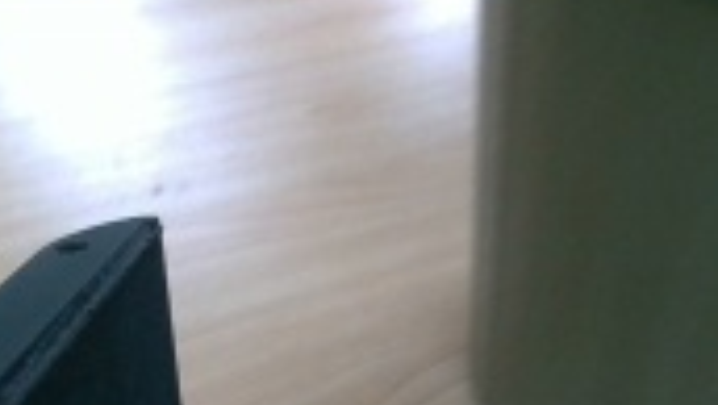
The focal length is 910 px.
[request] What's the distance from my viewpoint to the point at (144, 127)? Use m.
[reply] 0.403 meters
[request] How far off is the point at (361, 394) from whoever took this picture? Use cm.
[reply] 27.8 centimeters
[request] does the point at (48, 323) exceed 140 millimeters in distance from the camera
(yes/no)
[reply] no
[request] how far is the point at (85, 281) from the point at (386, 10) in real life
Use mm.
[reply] 435 millimeters
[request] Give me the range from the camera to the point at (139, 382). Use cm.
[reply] 9.9 centimeters
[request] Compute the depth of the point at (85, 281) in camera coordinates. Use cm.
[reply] 9.2 centimeters
